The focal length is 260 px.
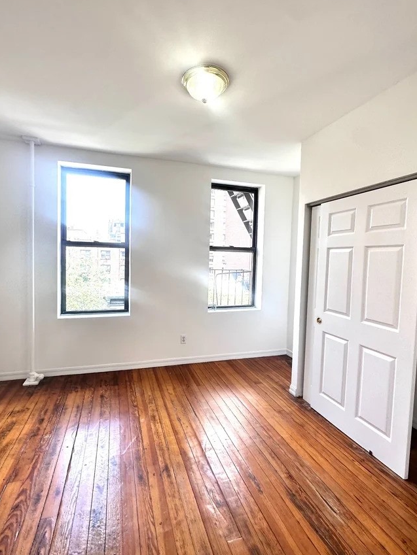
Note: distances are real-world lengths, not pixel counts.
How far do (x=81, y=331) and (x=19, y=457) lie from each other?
4.50 ft

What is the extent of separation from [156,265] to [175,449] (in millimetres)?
1945

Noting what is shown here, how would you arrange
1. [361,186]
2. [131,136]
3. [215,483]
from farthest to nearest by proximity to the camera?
[131,136], [361,186], [215,483]

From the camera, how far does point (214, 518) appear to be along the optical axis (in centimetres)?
142

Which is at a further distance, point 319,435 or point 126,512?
point 319,435

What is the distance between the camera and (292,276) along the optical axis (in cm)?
385

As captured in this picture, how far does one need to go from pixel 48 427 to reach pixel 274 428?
1.83m

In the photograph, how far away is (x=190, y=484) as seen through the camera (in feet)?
5.31

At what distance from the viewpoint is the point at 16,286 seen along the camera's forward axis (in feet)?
9.03

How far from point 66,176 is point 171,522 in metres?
3.26

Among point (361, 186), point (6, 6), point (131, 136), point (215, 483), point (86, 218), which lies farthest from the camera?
point (86, 218)

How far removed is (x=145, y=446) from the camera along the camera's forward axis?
192cm

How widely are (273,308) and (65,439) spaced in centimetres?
281

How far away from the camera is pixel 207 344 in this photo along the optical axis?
351cm

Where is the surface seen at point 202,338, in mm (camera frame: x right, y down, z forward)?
(-90, 805, 3475)

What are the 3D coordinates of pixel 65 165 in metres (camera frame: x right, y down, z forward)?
(-1.65, -1.28, 2.91)

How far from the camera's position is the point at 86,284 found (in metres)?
3.08

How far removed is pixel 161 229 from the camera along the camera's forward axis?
3.19 metres

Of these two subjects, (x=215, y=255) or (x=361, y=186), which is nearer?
(x=361, y=186)

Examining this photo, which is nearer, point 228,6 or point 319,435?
point 228,6

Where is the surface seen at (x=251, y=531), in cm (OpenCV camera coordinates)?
(21, 128, 137)

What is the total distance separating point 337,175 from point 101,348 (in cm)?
299

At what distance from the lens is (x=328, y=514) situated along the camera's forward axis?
1.49 metres
